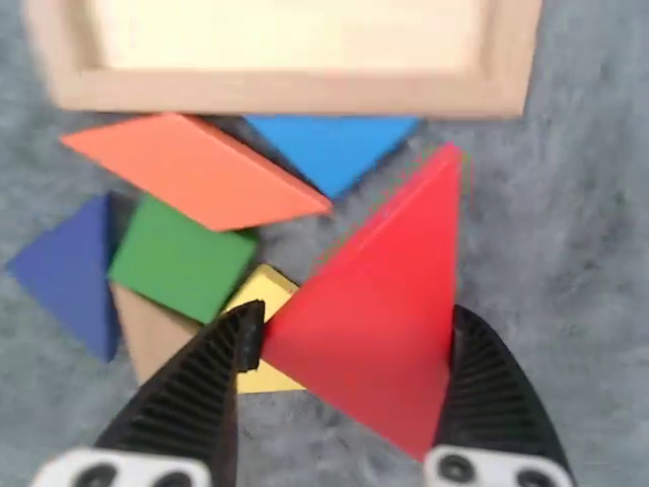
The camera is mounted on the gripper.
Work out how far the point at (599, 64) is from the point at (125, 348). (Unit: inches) 7.1 inches.
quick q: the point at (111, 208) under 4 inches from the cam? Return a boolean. False
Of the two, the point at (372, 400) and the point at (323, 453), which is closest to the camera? The point at (372, 400).
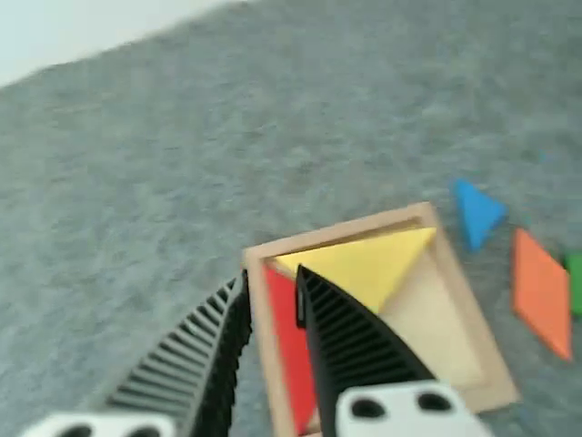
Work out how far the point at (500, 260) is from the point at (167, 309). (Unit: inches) 7.4 inches.
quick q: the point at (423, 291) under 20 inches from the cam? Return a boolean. True
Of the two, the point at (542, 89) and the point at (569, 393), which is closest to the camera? The point at (569, 393).
